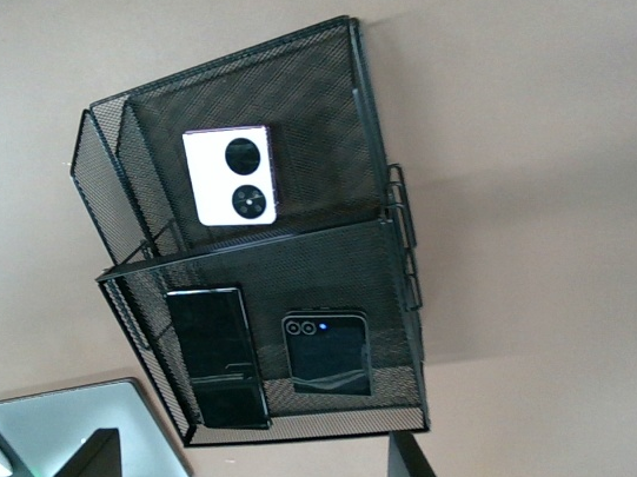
<question>What forward advance puts the fingertips level with the phone @ (208, 316)? No need to be exact. Tell me briefly.</question>
<answer>About 25 centimetres.</answer>
<question>Should the hand be moved left or right to match up with the phone @ (208, 316)? Tell me briefly.</question>
<answer>Looks like left.</answer>
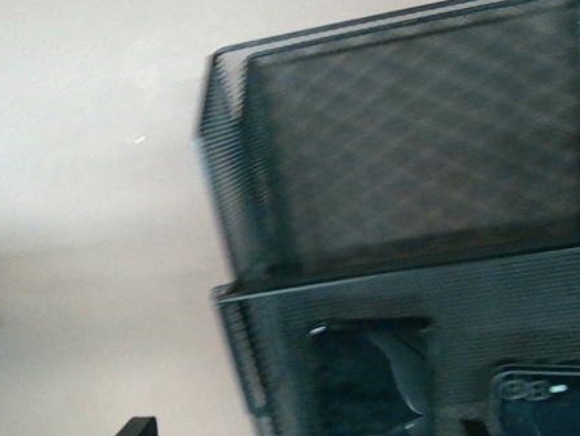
<question>What forward advance puts the fingertips level with the phone @ (557, 413)? No need to be exact. Tell me briefly.</question>
<answer>About 12 centimetres.</answer>
<question>Should the hand be moved left or right to match up with the phone @ (557, 413)? Tell me briefly.</question>
<answer>Looks like right.</answer>
